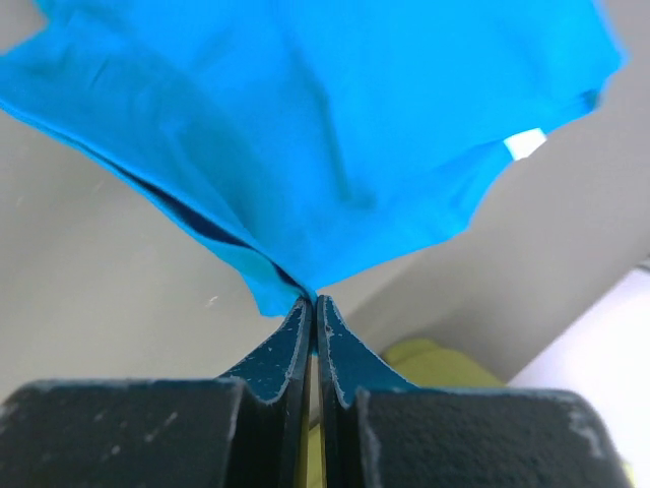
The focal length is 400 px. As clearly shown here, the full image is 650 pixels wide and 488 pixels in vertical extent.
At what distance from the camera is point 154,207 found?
0.230 meters

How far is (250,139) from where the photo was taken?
0.766 feet

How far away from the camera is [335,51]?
9.07 inches

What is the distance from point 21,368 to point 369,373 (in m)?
0.252

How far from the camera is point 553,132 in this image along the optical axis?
341 mm

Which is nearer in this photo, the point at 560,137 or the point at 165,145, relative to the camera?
the point at 165,145

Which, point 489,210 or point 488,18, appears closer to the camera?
point 488,18

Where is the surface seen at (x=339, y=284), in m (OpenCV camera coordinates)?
(0.011, 0.028, 0.309)

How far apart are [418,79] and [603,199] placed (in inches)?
11.02

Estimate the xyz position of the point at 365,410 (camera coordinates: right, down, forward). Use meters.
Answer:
(0.003, 0.013, 0.033)

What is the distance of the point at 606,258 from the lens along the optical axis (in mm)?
460

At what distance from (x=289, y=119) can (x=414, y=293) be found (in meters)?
0.189

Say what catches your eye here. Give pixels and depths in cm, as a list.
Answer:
- small white neck label (525, 144): 32.4 cm

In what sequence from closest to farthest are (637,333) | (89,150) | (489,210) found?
(89,150) < (489,210) < (637,333)

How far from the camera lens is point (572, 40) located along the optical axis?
299 millimetres

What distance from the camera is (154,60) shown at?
0.200m

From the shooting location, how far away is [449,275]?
0.357m

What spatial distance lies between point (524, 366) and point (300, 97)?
42.5cm
